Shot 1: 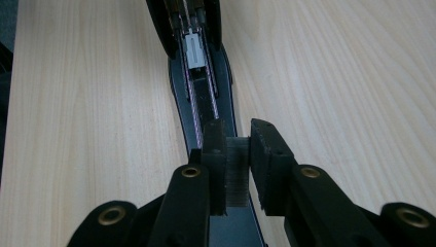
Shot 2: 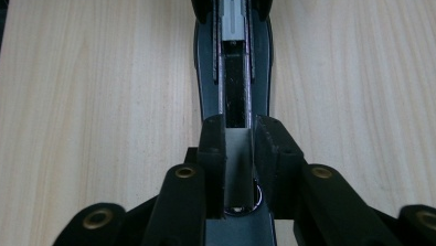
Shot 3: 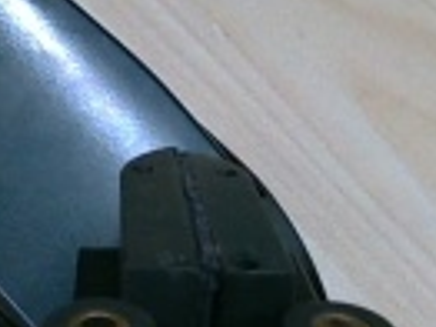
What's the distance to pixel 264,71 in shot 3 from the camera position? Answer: 0.152 m
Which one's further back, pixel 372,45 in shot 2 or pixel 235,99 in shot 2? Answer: pixel 372,45 in shot 2
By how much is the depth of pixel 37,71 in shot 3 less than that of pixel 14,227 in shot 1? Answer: 0.051 m
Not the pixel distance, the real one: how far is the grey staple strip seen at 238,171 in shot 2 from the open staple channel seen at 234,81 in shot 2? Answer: 0.044 m
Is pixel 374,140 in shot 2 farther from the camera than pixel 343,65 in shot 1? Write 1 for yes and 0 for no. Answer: 0
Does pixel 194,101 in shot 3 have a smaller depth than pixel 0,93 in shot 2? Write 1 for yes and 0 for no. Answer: 1
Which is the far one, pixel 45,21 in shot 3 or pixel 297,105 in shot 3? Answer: pixel 297,105 in shot 3
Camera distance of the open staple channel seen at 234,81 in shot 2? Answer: 0.116 m
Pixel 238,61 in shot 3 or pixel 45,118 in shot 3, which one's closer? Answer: pixel 45,118 in shot 3
